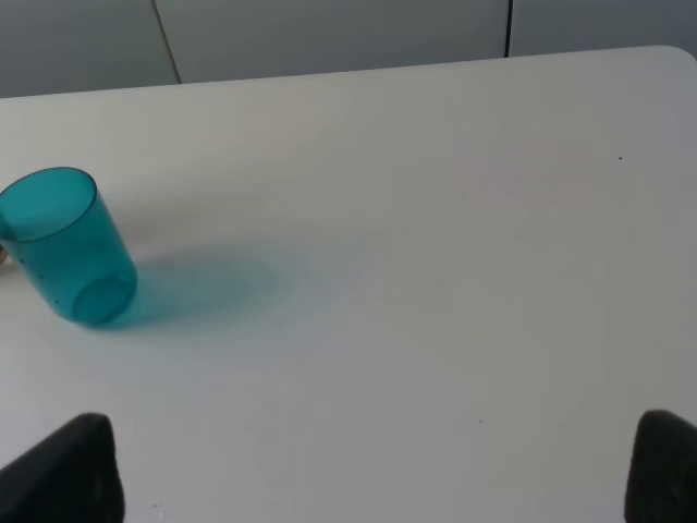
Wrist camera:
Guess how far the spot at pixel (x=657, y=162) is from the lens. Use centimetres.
Approx. 51.8 cm

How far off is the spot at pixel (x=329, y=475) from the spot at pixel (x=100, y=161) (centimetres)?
Approx. 38.1 cm

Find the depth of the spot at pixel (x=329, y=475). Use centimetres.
Approx. 37.9 cm

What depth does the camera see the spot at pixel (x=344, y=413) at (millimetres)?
Approx. 405 mm

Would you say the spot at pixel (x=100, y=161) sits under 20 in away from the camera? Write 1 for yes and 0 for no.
0

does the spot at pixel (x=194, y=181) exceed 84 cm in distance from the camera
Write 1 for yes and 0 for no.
0

